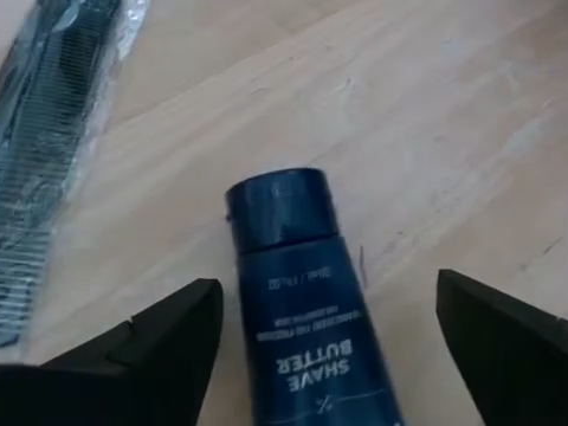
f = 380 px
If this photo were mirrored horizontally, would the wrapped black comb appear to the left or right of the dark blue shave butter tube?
right
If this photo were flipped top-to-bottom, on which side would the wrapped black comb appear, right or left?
left
